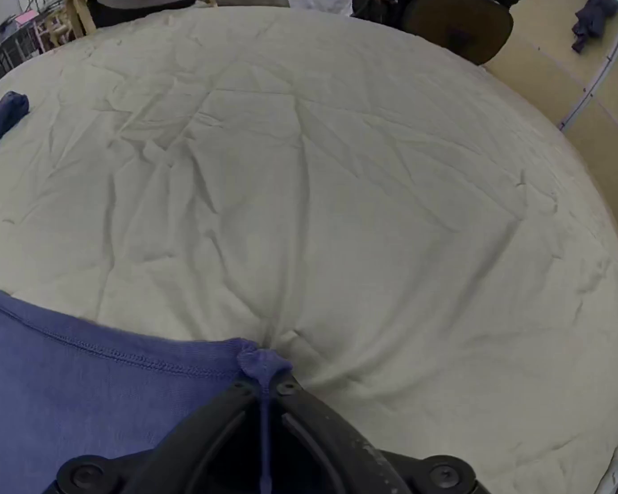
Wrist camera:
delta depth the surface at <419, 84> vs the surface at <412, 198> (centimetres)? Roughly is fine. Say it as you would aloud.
Ten centimetres.
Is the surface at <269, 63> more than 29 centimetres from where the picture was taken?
No.
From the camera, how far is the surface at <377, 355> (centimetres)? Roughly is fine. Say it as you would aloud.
Ten centimetres.
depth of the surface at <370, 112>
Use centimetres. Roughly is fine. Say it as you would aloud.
Nineteen centimetres.
